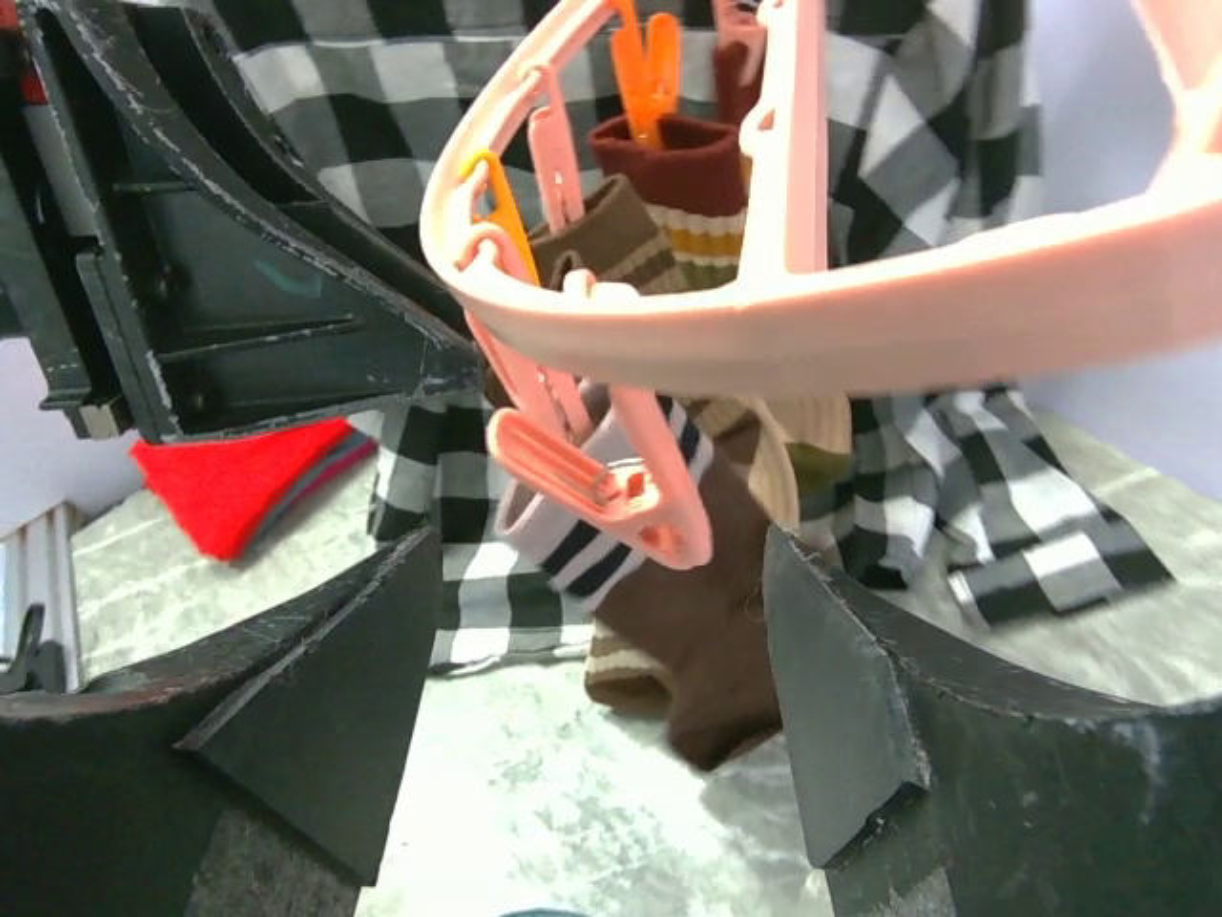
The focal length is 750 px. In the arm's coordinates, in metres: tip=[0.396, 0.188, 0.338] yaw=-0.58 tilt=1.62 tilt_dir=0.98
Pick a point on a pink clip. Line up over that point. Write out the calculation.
Pink clip: at (548, 134)
Going straight down, the gripper lands at: (778, 911)
Error right in the image ~ -0.020 m
Error up in the image ~ 0.170 m
Image right, in the arm's axes = (cos(yaw), sin(yaw)) = (cos(-0.58), sin(-0.58)) = (0.836, -0.548)
Image up, in the arm's axes = (-sin(yaw), cos(yaw)) = (0.548, 0.836)
Move = error right * image right + error up * image up = -0.020 * (0.836, -0.548) + 0.170 * (0.548, 0.836) = (0.076, 0.153) m
Goal = tip + move = (0.396, 0.188) + (0.076, 0.153) = (0.472, 0.341) m
Distance to move = sqrt(0.076**2 + 0.153**2) = 0.171 m
Lined up already (within 0.02 m)? 0.171 >= 0.02, so no
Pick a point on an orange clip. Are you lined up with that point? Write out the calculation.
Orange clip: at (646, 65)
Going straight down, the gripper lands at: (778, 911)
Error right in the image ~ 0.013 m (measured in the arm's xy plane; from this camera angle, the point appears left of the landing spot)
Error up in the image ~ 0.228 m
Image right, in the arm's axes = (cos(yaw), sin(yaw)) = (cos(-0.58), sin(-0.58)) = (0.836, -0.548)
Image up, in the arm's axes = (-sin(yaw), cos(yaw)) = (0.548, 0.836)
Move = error right * image right + error up * image up = 0.013 * (0.836, -0.548) + 0.228 * (0.548, 0.836) = (0.136, 0.183) m
Goal = tip + move = (0.396, 0.188) + (0.136, 0.183) = (0.532, 0.371) m
Distance to move = sqrt(0.136**2 + 0.183**2) = 0.228 m
Lined up (within 0.02 m)? 0.228 >= 0.02, so no
